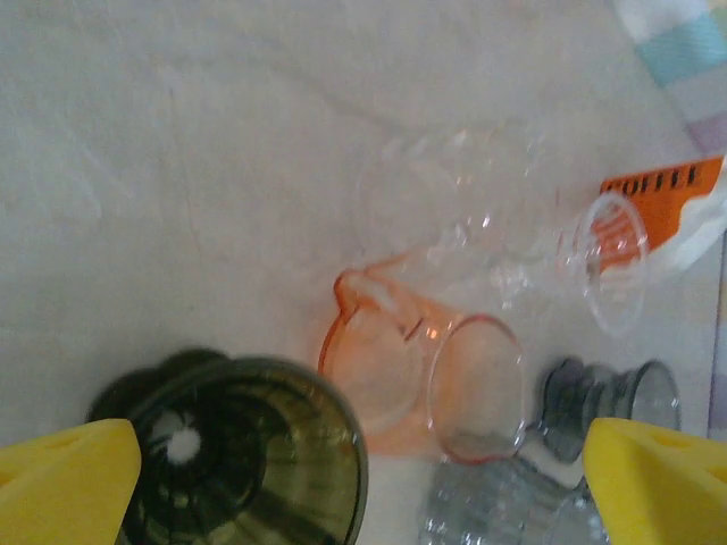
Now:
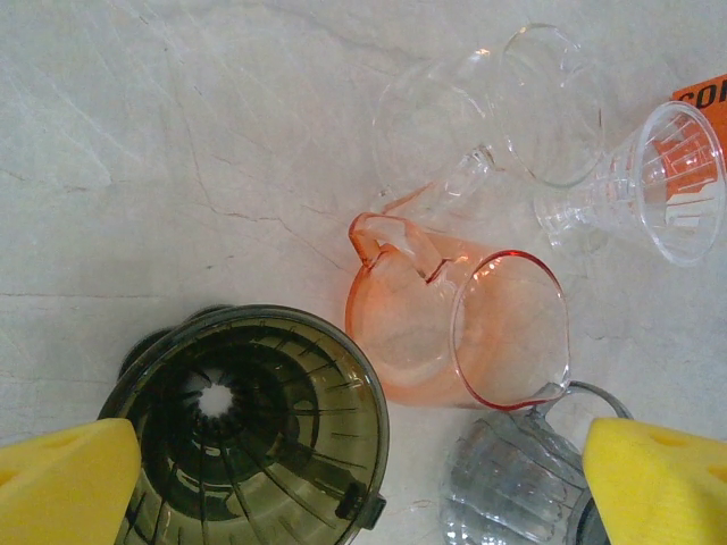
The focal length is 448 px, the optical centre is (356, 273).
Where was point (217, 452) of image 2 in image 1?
[185, 501]
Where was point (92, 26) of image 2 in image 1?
[102, 64]
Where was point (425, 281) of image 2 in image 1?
[404, 336]
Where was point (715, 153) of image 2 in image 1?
[641, 241]
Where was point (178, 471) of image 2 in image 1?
[150, 521]
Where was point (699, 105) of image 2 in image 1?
[625, 193]
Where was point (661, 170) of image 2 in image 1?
[597, 249]
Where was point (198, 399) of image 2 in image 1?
[167, 443]
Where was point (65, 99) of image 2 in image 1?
[66, 130]
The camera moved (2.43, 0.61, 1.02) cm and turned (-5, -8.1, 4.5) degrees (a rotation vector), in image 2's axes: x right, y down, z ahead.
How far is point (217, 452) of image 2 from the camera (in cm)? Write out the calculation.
Same point in image 1: (185, 501)
Lens distortion: small
Without the rotation = (185, 501) rotated by (5, 8.1, -4.5) degrees = (275, 455)
Shift in x = 275 − 217 = 58 px
Pixels from centre = 275 − 356 = -81 px
Depth = (focal length × move right − pixels from centre × move ahead) / shift = (448 × 2.43 − (-81) × 1.02) / 58 = (1088.64 − (-82.62)) / 58 = 1171.26 / 58 = 20.2 cm
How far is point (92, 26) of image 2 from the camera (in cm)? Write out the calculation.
Same point in image 1: (102, 64)
Lens distortion: small
Without the rotation = (102, 64) rotated by (5, 8.1, -4.5) degrees = (155, 49)
Shift in x = 155 − 92 = 63 px
Pixels from centre = 155 − 356 = -201 px
Depth = (focal length × move right − pixels from centre × move ahead) / shift = (448 × 2.43 − (-201) × 1.02) / 63 = (1088.64 − (-205.02)) / 63 = 1293.66 / 63 = 20.5 cm
